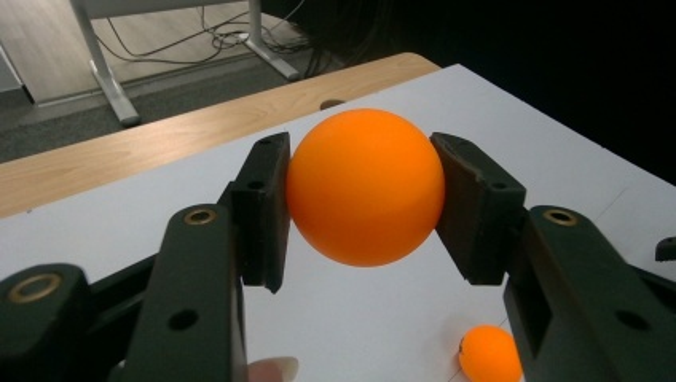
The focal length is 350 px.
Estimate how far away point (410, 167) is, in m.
0.09
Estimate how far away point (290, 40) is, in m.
2.11
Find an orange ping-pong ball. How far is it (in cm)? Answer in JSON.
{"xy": [364, 179], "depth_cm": 9.0}
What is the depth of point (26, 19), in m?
1.87
